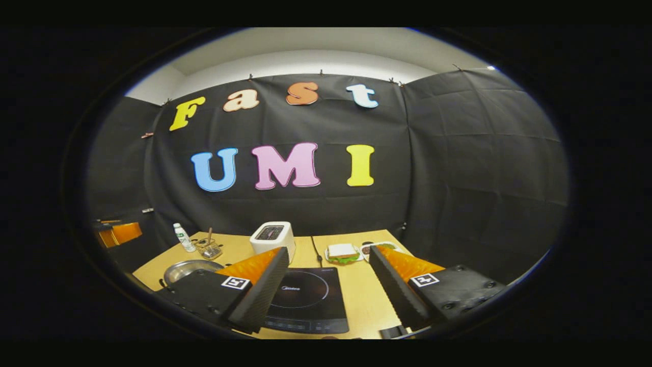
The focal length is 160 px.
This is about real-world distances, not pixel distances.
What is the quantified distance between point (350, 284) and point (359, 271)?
0.08 m

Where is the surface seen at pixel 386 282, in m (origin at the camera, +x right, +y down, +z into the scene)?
(0.045, 0.072, 0.089)

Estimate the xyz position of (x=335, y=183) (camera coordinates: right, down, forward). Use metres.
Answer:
(0.051, -0.073, 0.827)

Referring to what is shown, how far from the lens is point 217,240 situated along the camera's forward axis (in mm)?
702

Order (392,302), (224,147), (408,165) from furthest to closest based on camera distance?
(408,165) → (224,147) → (392,302)

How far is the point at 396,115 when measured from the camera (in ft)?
2.53

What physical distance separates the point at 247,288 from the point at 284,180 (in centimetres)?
76.6

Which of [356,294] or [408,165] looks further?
[408,165]

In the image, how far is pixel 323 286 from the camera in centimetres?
36.6

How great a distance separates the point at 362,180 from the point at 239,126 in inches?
31.46

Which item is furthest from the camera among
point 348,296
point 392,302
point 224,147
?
point 224,147

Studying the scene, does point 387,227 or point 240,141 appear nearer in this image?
point 240,141

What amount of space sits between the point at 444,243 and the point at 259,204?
114.3 cm

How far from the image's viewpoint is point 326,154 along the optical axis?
0.79 meters

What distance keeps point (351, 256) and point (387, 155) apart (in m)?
0.66

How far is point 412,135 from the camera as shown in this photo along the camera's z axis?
0.79 m

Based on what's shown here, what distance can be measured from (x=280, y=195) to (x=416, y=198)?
32.00 inches

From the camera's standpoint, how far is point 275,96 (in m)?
0.66

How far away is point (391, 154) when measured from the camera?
82.7 cm

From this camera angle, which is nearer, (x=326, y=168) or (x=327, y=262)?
(x=327, y=262)

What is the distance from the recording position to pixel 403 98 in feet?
2.40

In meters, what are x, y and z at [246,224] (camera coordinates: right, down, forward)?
(-0.479, 0.192, 0.822)

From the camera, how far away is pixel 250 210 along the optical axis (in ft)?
2.65
